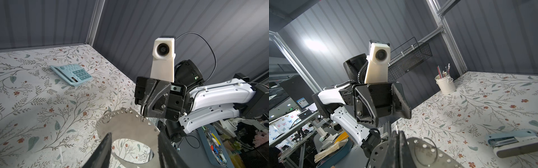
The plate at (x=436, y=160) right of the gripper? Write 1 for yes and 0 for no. 1
